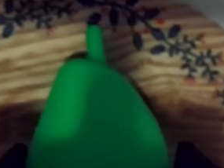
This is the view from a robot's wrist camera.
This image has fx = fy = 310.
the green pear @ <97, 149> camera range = 4.0 in
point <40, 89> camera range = 5.6 in
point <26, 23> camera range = 5.4 in
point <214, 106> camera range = 5.7 in
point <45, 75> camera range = 5.6 in
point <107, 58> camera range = 5.6 in
